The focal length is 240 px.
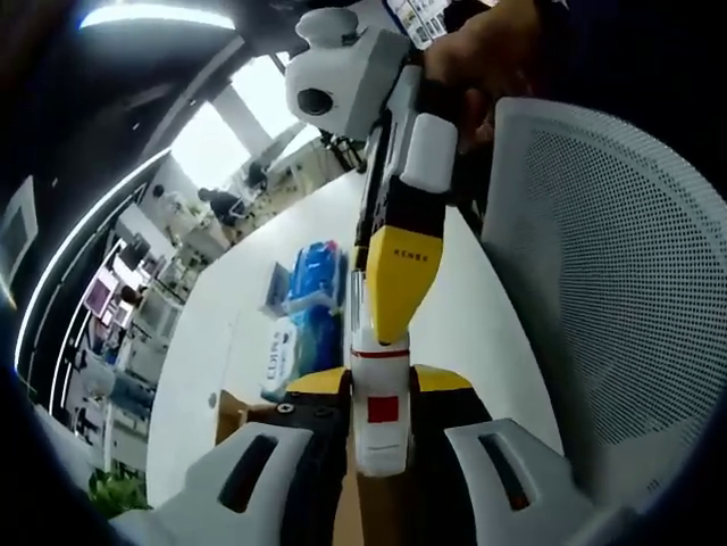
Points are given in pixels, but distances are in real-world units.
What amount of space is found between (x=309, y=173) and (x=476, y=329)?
2.490 m

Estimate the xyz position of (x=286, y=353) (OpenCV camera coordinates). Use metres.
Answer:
(-0.113, 0.116, 0.284)

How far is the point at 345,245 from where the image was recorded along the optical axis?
50.1cm

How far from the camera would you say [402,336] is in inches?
4.33

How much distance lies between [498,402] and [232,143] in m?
5.722

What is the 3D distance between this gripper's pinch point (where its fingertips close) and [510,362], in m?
0.183

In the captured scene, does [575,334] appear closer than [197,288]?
Yes

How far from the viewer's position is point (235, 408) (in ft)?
0.876

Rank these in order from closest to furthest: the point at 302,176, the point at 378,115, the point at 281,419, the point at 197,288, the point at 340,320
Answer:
1. the point at 281,419
2. the point at 378,115
3. the point at 340,320
4. the point at 197,288
5. the point at 302,176

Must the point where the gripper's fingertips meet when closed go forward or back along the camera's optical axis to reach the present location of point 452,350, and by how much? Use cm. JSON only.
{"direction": "forward", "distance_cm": 13.3}

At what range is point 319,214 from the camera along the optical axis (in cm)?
66.8

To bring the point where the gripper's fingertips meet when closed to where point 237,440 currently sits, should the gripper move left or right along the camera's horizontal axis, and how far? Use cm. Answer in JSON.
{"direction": "left", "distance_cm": 3.6}

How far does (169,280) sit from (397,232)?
4.485m

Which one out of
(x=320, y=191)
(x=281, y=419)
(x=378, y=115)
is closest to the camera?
(x=281, y=419)

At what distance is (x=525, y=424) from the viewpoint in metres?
0.162

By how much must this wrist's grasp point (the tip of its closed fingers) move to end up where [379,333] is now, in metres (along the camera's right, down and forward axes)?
(0.005, -0.021, -0.026)

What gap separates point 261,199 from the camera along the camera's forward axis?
163.98 inches

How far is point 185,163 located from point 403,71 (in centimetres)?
627.4

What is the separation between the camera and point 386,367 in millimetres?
108

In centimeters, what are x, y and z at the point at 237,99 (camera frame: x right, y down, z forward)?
(-282.8, -340.6, 354.0)

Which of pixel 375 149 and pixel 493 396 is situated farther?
pixel 493 396

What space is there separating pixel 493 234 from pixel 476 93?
0.229 meters

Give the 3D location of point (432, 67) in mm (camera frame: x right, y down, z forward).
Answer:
(33, -110, 100)

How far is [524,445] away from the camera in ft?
0.139

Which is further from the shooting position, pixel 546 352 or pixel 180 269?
pixel 180 269

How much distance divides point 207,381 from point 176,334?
1.705ft

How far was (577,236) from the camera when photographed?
0.149 metres
